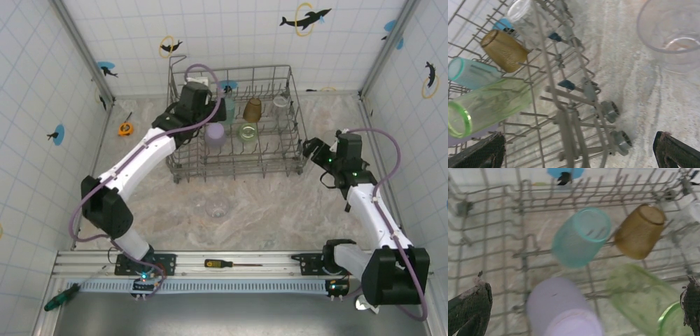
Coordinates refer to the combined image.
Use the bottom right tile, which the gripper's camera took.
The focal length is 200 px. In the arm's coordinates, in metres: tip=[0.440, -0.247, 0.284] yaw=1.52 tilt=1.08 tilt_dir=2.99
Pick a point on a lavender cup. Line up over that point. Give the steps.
Lavender cup: at (563, 315)
Going straight down, the gripper lands at: (566, 324)
Offset right in the picture ≈ -0.003 m
Offset up in the picture ≈ 0.007 m
Picture right, in the arm's axes = (cos(yaw), sin(yaw)) = (cos(1.52), sin(1.52)) = (0.051, 0.999)
Picture up, in the arm's axes = (-sin(yaw), cos(yaw)) = (-0.999, 0.051)
Move = offset right × picture right + offset up × picture up = -0.003 × (0.051, 0.999) + 0.007 × (-0.999, 0.051) = (-0.007, -0.003) m
Goal = tip + move = (0.440, -0.247) + (-0.007, -0.003) = (0.433, -0.250) m
Distance to move = √((-0.007)² + (-0.003)²) = 0.008 m
Lined up already (within 0.02 m)? 0.008 < 0.02, so yes
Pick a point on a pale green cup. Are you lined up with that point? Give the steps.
Pale green cup: at (643, 298)
Going straight down, the gripper lands at: (566, 324)
Offset right in the picture ≈ 0.097 m
Offset up in the picture ≈ 0.035 m
Picture right, in the arm's axes = (cos(yaw), sin(yaw)) = (cos(1.52), sin(1.52)) = (0.051, 0.999)
Picture up, in the arm's axes = (-sin(yaw), cos(yaw)) = (-0.999, 0.051)
Move = offset right × picture right + offset up × picture up = 0.097 × (0.051, 0.999) + 0.035 × (-0.999, 0.051) = (-0.030, 0.099) m
Goal = tip + move = (0.440, -0.247) + (-0.030, 0.099) = (0.410, -0.148) m
Distance to move = √((-0.030)² + 0.099²) = 0.103 m
Lined up (within 0.02 m)? 0.103 ≥ 0.02, so no
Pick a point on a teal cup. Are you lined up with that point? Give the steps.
Teal cup: at (580, 236)
Going straight down, the gripper lands at: (566, 324)
Offset right in the picture ≈ 0.016 m
Offset up in the picture ≈ 0.108 m
Picture right, in the arm's axes = (cos(yaw), sin(yaw)) = (cos(1.52), sin(1.52)) = (0.051, 0.999)
Picture up, in the arm's axes = (-sin(yaw), cos(yaw)) = (-0.999, 0.051)
Move = offset right × picture right + offset up × picture up = 0.016 × (0.051, 0.999) + 0.108 × (-0.999, 0.051) = (-0.107, 0.021) m
Goal = tip + move = (0.440, -0.247) + (-0.107, 0.021) = (0.333, -0.226) m
Distance to move = √((-0.107)² + 0.021²) = 0.109 m
Lined up (within 0.02 m)? 0.109 ≥ 0.02, so no
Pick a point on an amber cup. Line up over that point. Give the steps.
Amber cup: at (640, 230)
Going straight down, the gripper lands at: (566, 324)
Offset right in the picture ≈ 0.115 m
Offset up in the picture ≈ 0.143 m
Picture right, in the arm's axes = (cos(yaw), sin(yaw)) = (cos(1.52), sin(1.52)) = (0.051, 0.999)
Picture up, in the arm's axes = (-sin(yaw), cos(yaw)) = (-0.999, 0.051)
Move = offset right × picture right + offset up × picture up = 0.115 × (0.051, 0.999) + 0.143 × (-0.999, 0.051) = (-0.137, 0.122) m
Goal = tip + move = (0.440, -0.247) + (-0.137, 0.122) = (0.303, -0.125) m
Distance to move = √((-0.137)² + 0.122²) = 0.183 m
Lined up already (within 0.02 m)? 0.183 ≥ 0.02, so no
